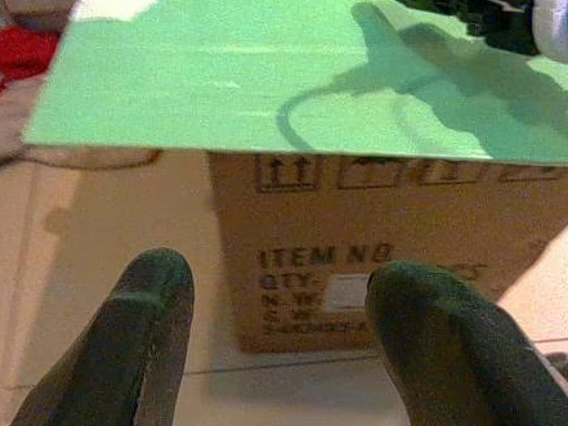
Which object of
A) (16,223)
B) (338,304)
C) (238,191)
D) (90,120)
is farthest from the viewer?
(16,223)

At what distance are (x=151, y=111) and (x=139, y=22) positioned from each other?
81mm

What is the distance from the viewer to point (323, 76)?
28.9cm

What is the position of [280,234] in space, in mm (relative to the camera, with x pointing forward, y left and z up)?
(467, 4, -20)

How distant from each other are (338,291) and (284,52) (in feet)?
1.066

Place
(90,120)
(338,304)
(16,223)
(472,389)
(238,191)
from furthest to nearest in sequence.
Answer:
(16,223)
(338,304)
(238,191)
(90,120)
(472,389)

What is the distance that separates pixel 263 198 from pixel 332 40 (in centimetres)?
15.2

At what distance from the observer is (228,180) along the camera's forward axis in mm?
405

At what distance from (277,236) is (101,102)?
0.226m

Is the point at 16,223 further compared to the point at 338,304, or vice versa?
the point at 16,223

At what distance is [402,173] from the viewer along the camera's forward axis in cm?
41.0

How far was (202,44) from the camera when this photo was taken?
307 millimetres

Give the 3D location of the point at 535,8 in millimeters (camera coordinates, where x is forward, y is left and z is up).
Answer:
(231, -104, 85)

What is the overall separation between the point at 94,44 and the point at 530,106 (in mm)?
243

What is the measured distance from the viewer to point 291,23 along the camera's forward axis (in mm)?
317

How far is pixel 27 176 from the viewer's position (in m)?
0.867

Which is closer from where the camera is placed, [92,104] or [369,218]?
[92,104]

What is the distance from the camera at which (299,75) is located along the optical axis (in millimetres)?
290

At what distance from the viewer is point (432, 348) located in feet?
0.258

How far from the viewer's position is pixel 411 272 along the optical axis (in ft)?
0.309

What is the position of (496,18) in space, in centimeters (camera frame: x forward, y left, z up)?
(24.9, -9.6, 8.8)

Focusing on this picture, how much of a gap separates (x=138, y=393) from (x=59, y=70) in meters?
0.282
